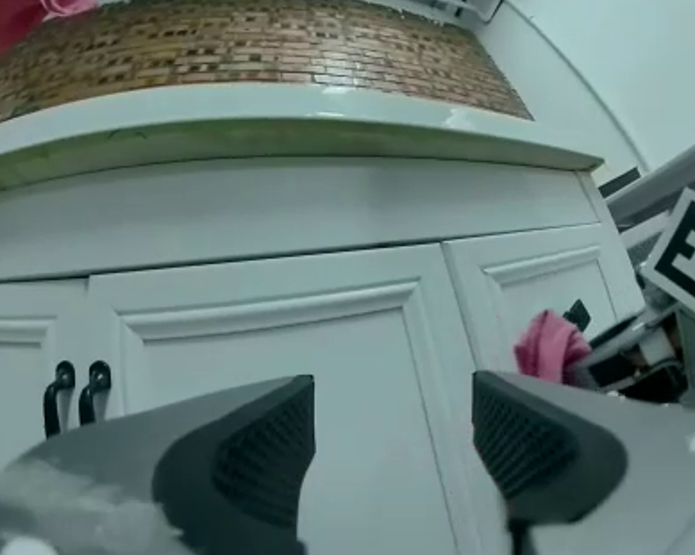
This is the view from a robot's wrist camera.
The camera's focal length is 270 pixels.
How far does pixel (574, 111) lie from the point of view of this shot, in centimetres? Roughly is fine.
92 centimetres
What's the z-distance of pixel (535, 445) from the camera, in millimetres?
68 millimetres
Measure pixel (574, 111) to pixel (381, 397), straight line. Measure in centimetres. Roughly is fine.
162 centimetres
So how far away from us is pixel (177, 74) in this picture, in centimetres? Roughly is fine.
84 centimetres
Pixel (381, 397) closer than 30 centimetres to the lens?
yes
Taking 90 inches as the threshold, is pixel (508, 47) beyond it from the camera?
no
